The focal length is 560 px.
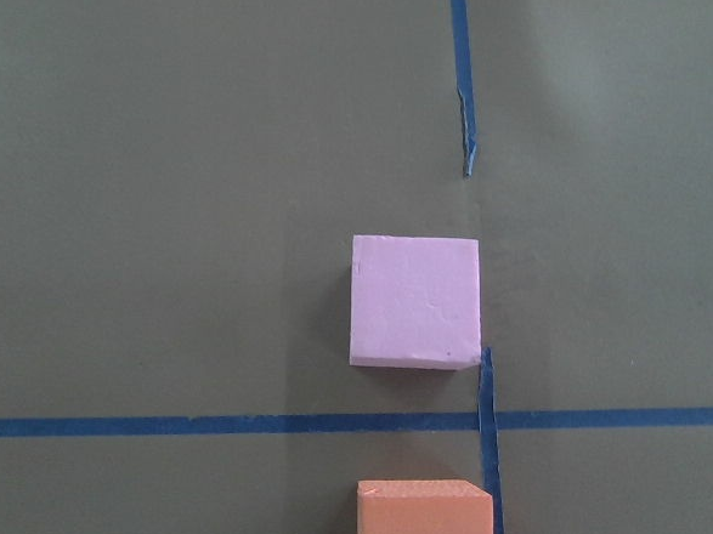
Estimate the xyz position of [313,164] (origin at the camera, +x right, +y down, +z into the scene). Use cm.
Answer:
(-2.7, -6.5, 35.7)

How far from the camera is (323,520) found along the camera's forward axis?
12.09 inches

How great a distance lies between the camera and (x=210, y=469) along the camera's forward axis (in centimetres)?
31.1

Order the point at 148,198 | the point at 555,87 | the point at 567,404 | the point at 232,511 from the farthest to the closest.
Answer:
the point at 555,87 → the point at 148,198 → the point at 567,404 → the point at 232,511

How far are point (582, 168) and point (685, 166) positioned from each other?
6.8 centimetres

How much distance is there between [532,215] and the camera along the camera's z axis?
13.96 inches

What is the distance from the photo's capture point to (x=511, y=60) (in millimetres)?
380

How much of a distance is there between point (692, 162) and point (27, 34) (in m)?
0.44

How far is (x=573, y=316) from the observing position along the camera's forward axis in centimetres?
34.0

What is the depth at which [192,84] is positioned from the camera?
0.37m

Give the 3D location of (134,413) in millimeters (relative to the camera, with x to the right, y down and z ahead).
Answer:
(-125, 82, 317)

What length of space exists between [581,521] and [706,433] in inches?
3.57

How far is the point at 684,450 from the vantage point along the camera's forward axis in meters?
0.32

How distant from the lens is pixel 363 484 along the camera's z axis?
0.983 ft

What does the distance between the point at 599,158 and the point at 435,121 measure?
108mm

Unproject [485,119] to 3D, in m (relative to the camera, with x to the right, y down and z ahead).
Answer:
(0.084, -0.096, 0.369)

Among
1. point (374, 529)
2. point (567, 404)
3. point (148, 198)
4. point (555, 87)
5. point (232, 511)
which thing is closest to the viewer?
point (374, 529)

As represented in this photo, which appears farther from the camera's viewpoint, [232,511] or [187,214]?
[187,214]

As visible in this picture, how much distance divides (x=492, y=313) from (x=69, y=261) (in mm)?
254

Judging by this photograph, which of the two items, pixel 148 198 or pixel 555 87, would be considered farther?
pixel 555 87

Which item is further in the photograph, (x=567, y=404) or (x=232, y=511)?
(x=567, y=404)

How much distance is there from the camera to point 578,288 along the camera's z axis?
0.34 m

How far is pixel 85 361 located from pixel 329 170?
0.600 ft
